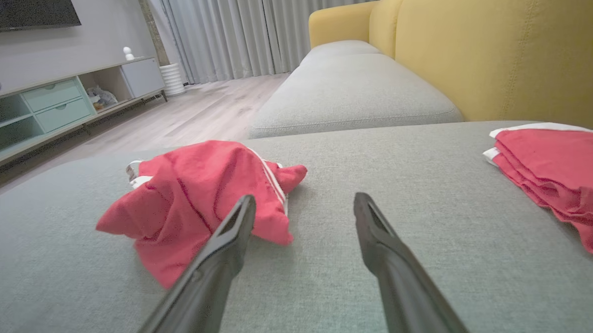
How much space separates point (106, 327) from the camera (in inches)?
6.85

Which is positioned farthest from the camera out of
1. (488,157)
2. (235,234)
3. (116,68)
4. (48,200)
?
(116,68)

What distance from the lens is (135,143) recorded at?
5.775 ft

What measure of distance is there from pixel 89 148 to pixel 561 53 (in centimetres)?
246.3

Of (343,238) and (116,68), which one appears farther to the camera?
(116,68)

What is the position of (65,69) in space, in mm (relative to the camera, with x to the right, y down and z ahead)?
(-2007, -850, 2146)

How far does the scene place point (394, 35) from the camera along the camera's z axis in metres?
1.432

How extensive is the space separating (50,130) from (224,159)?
2277 millimetres

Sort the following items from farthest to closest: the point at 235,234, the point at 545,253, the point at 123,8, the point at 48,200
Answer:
the point at 123,8 → the point at 48,200 → the point at 545,253 → the point at 235,234

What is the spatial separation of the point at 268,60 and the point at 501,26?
131.82 inches

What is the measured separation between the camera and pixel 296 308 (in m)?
0.165

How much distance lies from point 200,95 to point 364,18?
76.68 inches

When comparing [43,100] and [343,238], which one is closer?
[343,238]

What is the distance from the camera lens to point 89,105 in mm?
1984

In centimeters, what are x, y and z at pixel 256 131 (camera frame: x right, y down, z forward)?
(-10.6, -9.3, 65.9)

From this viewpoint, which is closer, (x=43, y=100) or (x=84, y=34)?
(x=43, y=100)

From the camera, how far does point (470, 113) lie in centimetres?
59.0

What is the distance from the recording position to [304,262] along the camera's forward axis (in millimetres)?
193

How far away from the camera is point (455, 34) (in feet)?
2.169

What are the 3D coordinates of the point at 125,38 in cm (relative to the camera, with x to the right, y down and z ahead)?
(-188.2, -141.5, 277.2)

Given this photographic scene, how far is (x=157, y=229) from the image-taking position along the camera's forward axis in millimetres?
179

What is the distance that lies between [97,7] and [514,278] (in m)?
3.534

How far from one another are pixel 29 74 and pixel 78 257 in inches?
102.25
